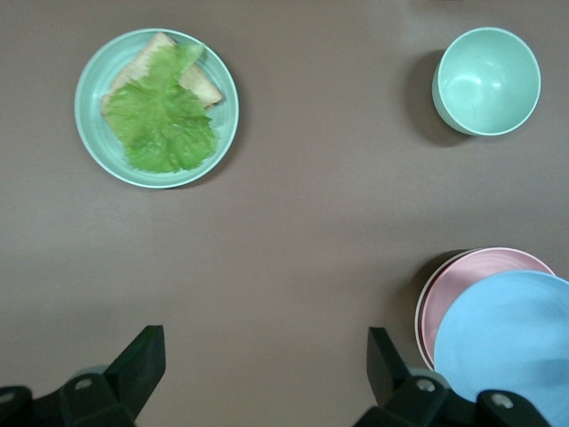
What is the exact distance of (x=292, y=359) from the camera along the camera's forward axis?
0.46 meters

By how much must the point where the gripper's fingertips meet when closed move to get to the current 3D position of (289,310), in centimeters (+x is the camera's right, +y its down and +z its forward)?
(1.3, 6.3, 29.8)

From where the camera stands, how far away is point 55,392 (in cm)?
10.6

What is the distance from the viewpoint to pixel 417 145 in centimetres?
46.9

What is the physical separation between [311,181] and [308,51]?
0.17 meters

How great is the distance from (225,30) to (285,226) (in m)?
0.27

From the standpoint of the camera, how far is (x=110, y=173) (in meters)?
0.44

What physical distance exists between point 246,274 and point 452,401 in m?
0.37

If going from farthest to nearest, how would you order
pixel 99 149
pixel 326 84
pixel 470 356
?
pixel 326 84 → pixel 99 149 → pixel 470 356

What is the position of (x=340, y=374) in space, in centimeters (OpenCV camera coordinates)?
(7.3, 21.4, 46.9)

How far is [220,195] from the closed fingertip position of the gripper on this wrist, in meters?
0.31

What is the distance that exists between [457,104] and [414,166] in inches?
3.93

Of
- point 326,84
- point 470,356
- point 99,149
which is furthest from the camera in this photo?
point 326,84

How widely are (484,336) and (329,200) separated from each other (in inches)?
9.55

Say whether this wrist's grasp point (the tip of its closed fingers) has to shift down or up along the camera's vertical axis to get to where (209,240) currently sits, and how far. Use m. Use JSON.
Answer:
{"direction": "up", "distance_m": 0.032}

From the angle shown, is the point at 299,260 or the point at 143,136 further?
the point at 299,260

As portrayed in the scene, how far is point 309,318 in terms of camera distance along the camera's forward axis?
1.524ft

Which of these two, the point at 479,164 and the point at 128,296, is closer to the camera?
the point at 128,296

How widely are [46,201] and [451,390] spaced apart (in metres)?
0.49

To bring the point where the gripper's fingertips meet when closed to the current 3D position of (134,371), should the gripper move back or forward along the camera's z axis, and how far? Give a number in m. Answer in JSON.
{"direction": "back", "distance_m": 0.042}

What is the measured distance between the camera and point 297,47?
455 millimetres

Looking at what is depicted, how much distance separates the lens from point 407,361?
47.5cm

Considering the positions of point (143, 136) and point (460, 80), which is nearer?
point (143, 136)

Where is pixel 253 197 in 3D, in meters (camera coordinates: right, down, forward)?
(-0.044, -0.026, 0.455)

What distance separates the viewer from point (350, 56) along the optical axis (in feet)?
1.51

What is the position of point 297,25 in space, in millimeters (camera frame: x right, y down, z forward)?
(13, -255, 454)

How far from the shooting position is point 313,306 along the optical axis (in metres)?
0.46
